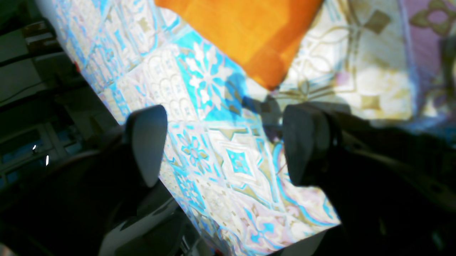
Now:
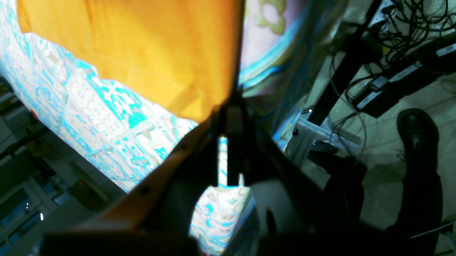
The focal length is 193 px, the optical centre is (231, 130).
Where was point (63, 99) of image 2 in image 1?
[129, 66]
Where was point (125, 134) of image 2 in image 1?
[192, 123]
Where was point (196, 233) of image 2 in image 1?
[225, 236]
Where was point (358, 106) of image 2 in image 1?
hidden
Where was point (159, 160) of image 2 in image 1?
[226, 161]
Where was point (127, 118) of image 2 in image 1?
[209, 110]
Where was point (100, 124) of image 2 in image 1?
[165, 103]
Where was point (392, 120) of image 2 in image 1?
hidden
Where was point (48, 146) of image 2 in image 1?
[72, 96]
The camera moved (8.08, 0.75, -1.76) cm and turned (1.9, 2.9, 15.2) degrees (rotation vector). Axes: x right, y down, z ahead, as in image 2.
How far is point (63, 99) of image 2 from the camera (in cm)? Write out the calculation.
In image 1: (129, 66)
Lens distortion: small
Corrected for the turn = (129, 66) rotated by (-1.9, -2.9, -15.2) degrees = (104, 102)
Shift in x = 104 - 63 = 41 px
Pixels from centre = 104 - 231 = -127 px
Depth = (focal length * move right - pixels from centre * move ahead) / shift = (193 * 8.08 - (-127) * (-1.76)) / 41 = (1559.44 - 223.52) / 41 = 1335.92 / 41 = 32.6 cm
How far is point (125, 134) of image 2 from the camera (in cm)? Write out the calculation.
In image 1: (192, 123)
Lens distortion: small
Corrected for the turn = (192, 123) rotated by (-1.9, -2.9, -15.2) degrees = (182, 141)
Shift in x = 182 - 125 = 57 px
Pixels from centre = 182 - 231 = -49 px
Depth = (focal length * move right - pixels from centre * move ahead) / shift = (193 * 8.08 - (-49) * (-1.76)) / 57 = (1559.44 - 86.24) / 57 = 1473.2 / 57 = 25.8 cm
